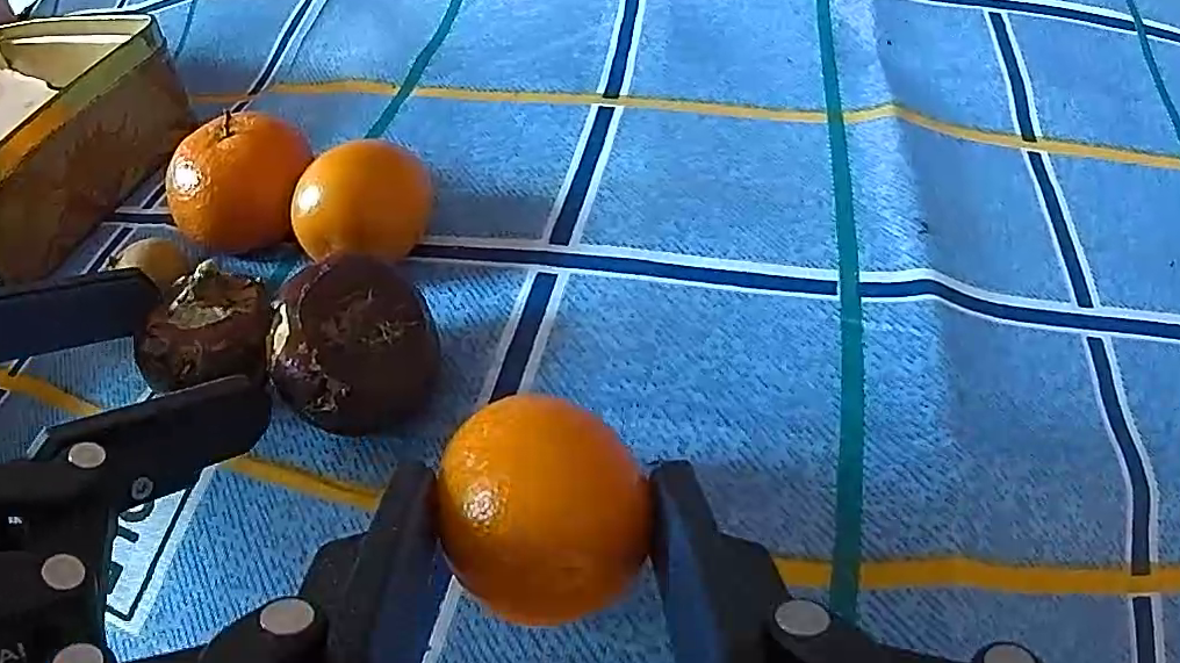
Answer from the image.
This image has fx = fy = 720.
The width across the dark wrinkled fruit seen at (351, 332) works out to 3.7 centimetres.
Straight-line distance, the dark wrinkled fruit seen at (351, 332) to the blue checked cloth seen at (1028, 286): 17.7 centimetres.
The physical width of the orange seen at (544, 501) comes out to 3.3 centimetres.
